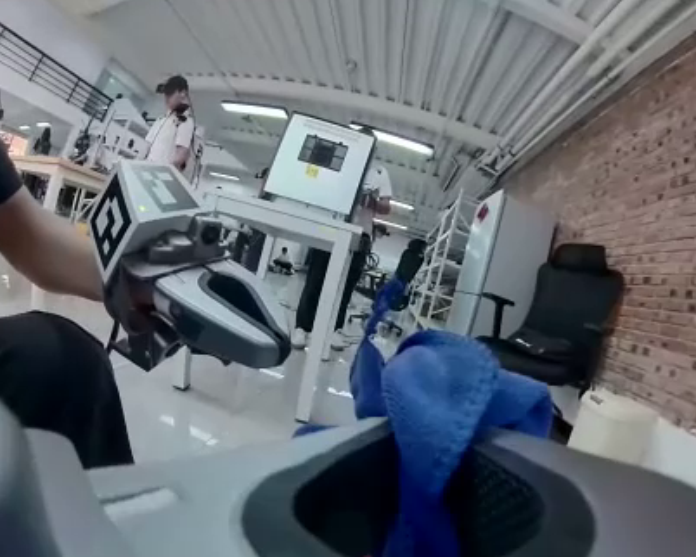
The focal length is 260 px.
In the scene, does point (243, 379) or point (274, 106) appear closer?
point (243, 379)

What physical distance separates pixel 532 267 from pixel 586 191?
2.420ft

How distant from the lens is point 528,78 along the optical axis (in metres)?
1.789

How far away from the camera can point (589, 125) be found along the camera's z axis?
140.1 cm

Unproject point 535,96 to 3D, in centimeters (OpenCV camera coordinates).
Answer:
(178.6, -197.0, 193.1)

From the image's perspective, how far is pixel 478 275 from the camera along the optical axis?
5.762ft

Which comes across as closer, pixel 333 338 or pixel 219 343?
pixel 219 343

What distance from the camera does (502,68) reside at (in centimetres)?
184.5

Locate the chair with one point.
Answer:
(561, 319)

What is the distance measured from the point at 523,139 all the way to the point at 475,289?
1.894 metres

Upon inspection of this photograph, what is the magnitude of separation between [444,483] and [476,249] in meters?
2.132

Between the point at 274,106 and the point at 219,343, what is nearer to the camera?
the point at 219,343

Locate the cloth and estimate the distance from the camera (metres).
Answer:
(440, 388), 0.088 metres

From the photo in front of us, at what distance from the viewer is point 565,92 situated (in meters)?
1.413

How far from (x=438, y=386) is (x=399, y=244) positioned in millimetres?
4653

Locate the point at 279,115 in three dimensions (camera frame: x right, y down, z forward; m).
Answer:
(-1.113, -2.394, 3.671)

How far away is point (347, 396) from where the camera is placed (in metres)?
1.249

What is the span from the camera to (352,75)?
112.47 inches

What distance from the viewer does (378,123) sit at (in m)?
3.574
